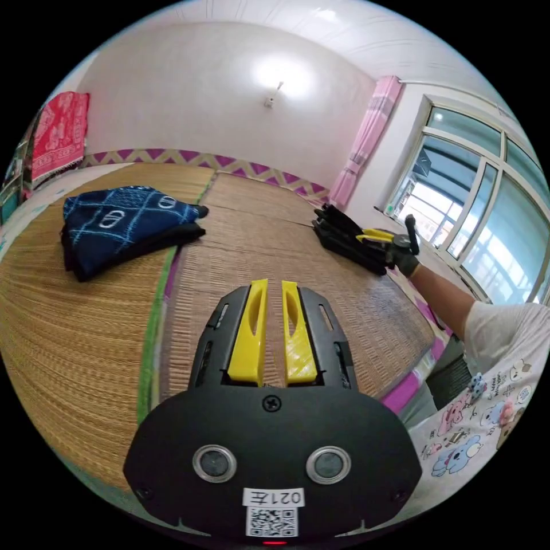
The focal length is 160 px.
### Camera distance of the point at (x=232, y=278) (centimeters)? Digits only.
37.4

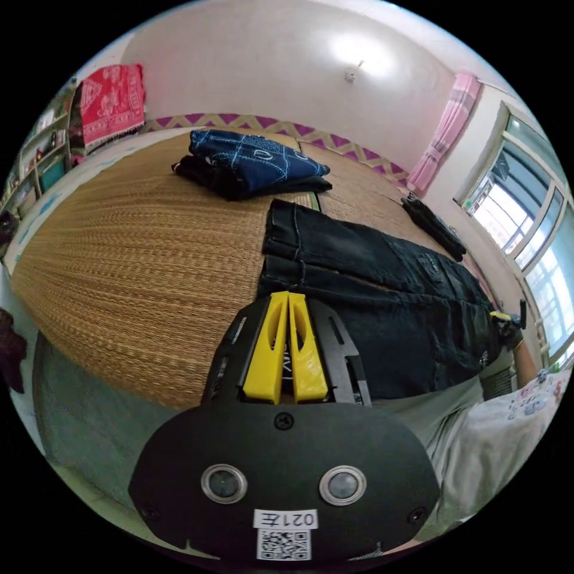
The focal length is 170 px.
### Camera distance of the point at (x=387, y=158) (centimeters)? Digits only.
145.0

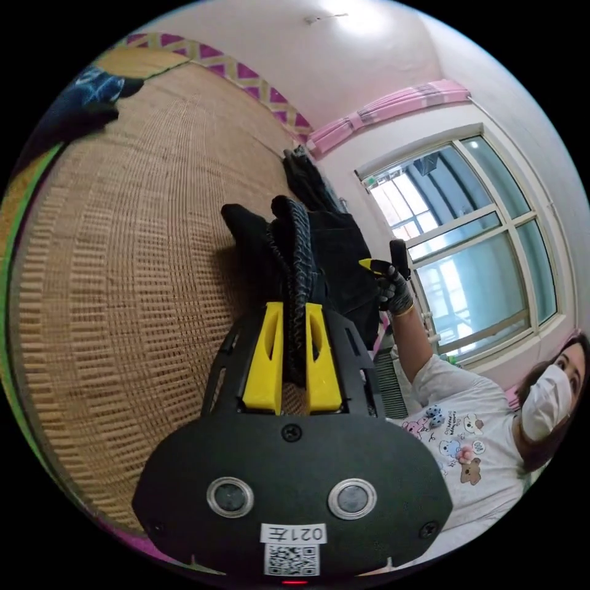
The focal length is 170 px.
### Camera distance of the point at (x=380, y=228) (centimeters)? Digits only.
131.6

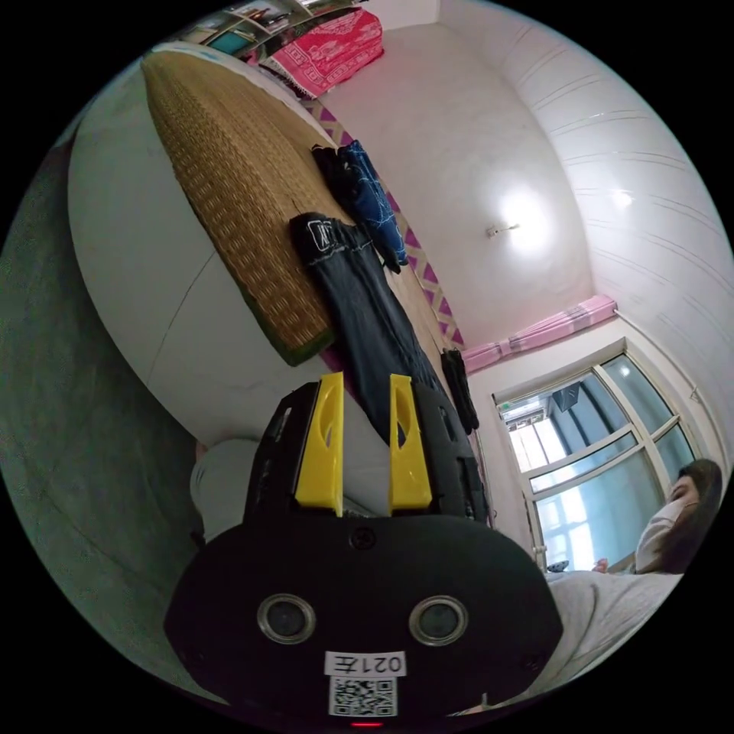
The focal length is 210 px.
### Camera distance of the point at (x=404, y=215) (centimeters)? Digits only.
178.6

